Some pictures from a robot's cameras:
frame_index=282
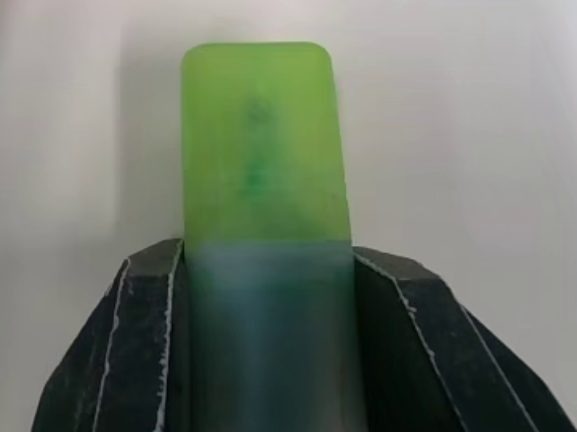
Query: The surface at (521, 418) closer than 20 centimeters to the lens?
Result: Yes.
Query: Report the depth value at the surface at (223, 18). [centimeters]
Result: About 12.7 centimeters.
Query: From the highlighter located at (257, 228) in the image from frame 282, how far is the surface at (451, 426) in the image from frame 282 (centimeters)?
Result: About 3.6 centimeters.
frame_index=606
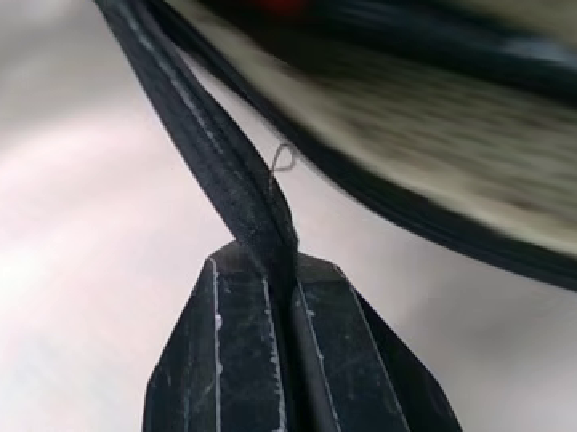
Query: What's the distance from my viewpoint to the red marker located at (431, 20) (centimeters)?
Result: About 13.5 centimeters.
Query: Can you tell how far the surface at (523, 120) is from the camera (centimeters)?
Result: About 13.8 centimeters.
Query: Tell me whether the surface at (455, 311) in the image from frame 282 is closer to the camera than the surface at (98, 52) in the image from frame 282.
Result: Yes.
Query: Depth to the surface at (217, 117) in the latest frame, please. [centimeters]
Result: About 8.7 centimeters.
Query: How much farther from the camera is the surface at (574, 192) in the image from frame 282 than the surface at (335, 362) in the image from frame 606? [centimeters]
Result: 6.9 centimeters.
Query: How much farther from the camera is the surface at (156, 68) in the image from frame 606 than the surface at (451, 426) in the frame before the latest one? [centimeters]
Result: 2.5 centimeters.
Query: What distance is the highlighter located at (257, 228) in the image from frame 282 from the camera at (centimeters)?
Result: About 8.8 centimeters.
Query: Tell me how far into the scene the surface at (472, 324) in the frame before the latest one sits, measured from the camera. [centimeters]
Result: About 7.2 centimeters.
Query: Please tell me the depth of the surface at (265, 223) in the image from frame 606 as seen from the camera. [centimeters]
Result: About 8.1 centimeters.
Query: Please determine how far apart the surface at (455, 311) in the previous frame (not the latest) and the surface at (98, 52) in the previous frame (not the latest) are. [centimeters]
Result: About 8.2 centimeters.
